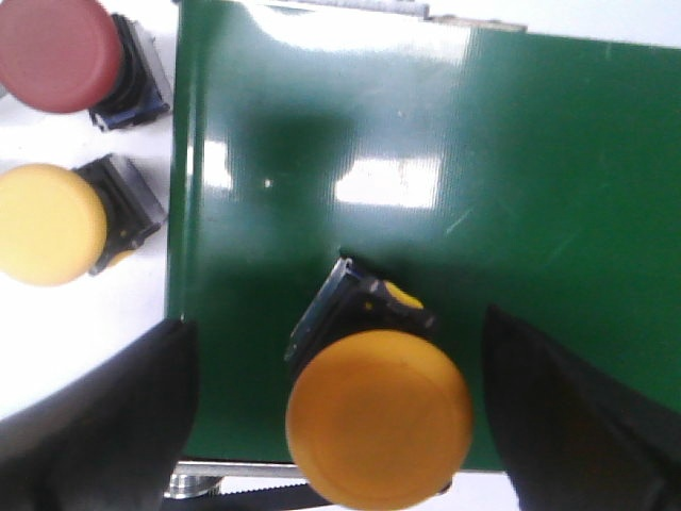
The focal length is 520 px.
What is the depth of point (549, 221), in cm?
17.9
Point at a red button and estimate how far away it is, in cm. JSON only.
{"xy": [60, 45], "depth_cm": 15.7}
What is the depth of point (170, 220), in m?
0.18
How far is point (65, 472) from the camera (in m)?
0.07
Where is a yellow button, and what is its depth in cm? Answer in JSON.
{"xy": [379, 415], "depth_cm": 11.3}
